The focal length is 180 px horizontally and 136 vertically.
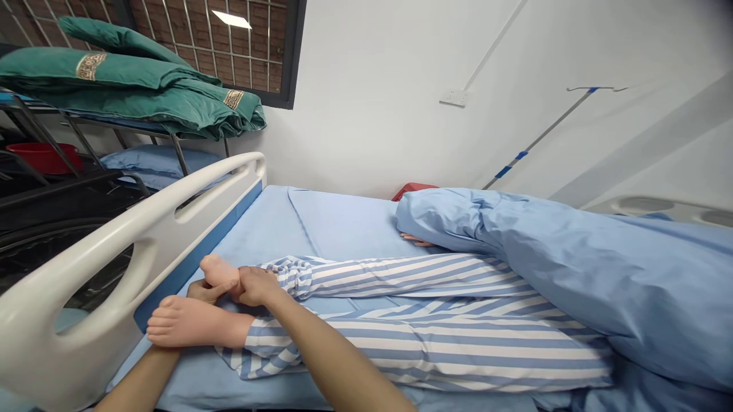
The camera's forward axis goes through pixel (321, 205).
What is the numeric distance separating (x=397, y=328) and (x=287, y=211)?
0.584 meters

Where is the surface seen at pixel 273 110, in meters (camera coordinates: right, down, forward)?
(-0.322, -0.847, 1.198)

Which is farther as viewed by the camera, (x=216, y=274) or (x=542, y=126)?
(x=542, y=126)

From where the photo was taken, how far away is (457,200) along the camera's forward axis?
0.618 m

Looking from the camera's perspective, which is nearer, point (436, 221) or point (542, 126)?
point (436, 221)

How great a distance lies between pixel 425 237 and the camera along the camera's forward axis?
69.0 centimetres

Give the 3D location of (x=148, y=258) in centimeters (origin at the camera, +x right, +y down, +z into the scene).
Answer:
(-30.1, 12.3, 31.0)

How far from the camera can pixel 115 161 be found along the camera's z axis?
1.072 m

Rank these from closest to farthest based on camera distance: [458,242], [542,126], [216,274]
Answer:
[216,274] < [458,242] < [542,126]

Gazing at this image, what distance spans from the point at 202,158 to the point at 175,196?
1.198 metres

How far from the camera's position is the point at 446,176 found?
1355 mm

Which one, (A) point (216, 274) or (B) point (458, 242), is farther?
(B) point (458, 242)

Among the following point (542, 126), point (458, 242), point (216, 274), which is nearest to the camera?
point (216, 274)

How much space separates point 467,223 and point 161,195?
78.3 cm

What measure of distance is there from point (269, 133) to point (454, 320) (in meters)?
1.459

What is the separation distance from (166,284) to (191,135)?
0.886 meters

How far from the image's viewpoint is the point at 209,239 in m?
0.489

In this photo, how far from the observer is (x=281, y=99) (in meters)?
1.148

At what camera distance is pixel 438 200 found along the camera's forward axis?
63.6 centimetres

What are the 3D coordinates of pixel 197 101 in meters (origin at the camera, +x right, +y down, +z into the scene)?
(-0.521, -0.577, 0.747)

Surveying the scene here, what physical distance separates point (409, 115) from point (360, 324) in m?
1.376

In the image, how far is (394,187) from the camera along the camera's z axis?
130.4 centimetres

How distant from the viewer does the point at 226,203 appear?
54.5cm
